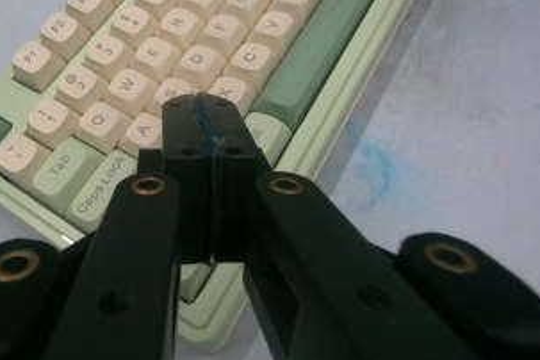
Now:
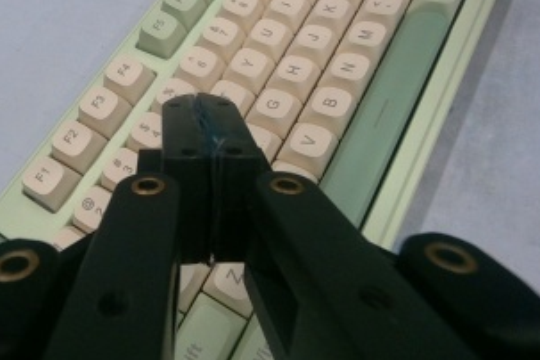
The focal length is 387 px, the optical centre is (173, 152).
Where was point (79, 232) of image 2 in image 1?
[62, 104]
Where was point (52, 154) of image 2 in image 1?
[40, 40]
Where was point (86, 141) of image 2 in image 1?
[72, 30]
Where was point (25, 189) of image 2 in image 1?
[15, 75]
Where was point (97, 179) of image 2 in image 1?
[81, 61]
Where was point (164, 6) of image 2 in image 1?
out of view
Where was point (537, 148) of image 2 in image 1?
[482, 42]
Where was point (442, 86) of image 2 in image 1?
out of view
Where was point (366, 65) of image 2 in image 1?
out of view
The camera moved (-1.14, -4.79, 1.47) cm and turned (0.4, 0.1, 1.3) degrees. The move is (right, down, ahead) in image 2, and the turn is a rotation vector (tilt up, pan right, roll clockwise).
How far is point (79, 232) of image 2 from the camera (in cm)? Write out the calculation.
In image 1: (62, 104)
Lens distortion: small
With the camera's turn undone = (62, 104) rotated by (-0.4, -0.1, -1.3) degrees = (60, 109)
Parallax in y = 109 - 232 = -123 px
Pixels from centre = 109 - 152 = -43 px
Depth = (focal length · move down - pixels from centre · move ahead) / parallax = (387 · (-4.79) - (-43) · 1.47) / (-123) = (-1853.73 - (-63.21)) / (-123) = -1790.52 / (-123) = 14.6 cm
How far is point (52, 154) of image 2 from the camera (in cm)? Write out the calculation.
In image 1: (40, 40)
Lens distortion: small
With the camera's turn undone = (40, 40) rotated by (-0.4, -0.1, -1.3) degrees = (37, 46)
Parallax in y = 46 - 154 = -108 px
Pixels from centre = 46 - 152 = -106 px
Depth = (focal length · move down - pixels from centre · move ahead) / parallax = (387 · (-4.79) - (-106) · 1.47) / (-108) = (-1853.73 - (-155.82)) / (-108) = -1697.91 / (-108) = 15.7 cm
